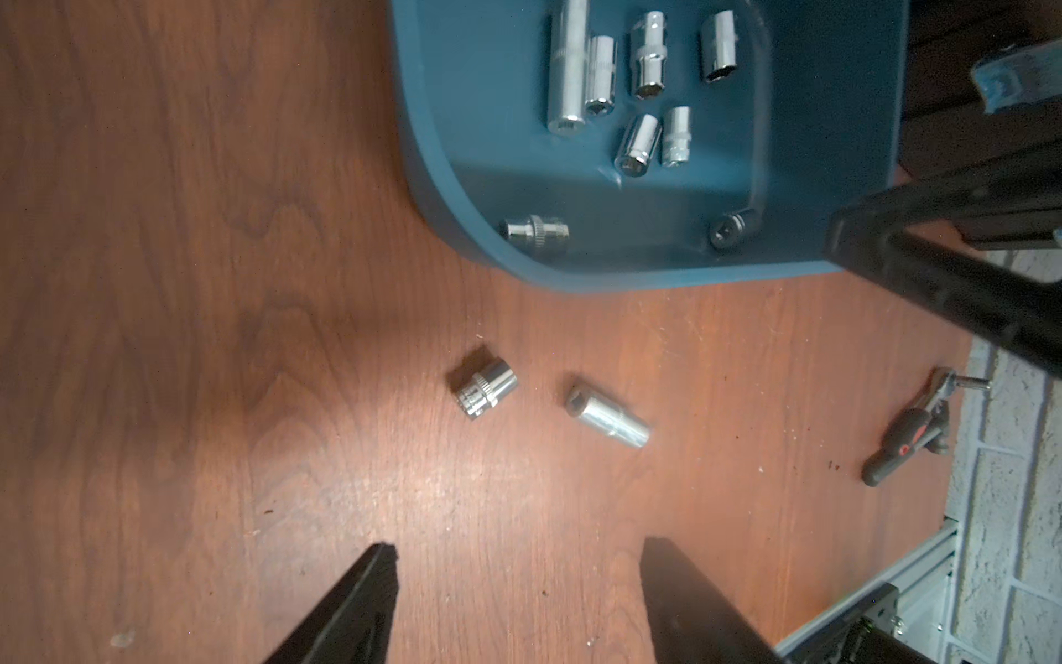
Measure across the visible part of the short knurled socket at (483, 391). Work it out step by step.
Real span ~ 2.6 cm
Edge pixels: (463, 410), (509, 368)
Apparent span = sqrt((509 - 463)**2 + (410 - 368)**2) = 62 px
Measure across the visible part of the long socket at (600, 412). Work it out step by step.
Real span ~ 5.1 cm
Edge pixels: (569, 392), (646, 443)
Apparent span = sqrt((646 - 569)**2 + (443 - 392)**2) = 92 px
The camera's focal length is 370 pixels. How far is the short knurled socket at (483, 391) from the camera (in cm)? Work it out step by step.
Depth = focal length * real span / apparent span = 370 * 2.6 / 62 = 15.5 cm
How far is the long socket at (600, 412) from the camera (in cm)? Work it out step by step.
Depth = focal length * real span / apparent span = 370 * 5.1 / 92 = 20.5 cm
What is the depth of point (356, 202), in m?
0.140
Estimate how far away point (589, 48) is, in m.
0.162
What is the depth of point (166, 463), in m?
0.123
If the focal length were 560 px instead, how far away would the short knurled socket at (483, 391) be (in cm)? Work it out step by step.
Depth = focal length * real span / apparent span = 560 * 2.6 / 62 = 23.5 cm
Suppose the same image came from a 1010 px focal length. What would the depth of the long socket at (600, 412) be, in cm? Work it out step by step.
Depth = focal length * real span / apparent span = 1010 * 5.1 / 92 = 56.0 cm
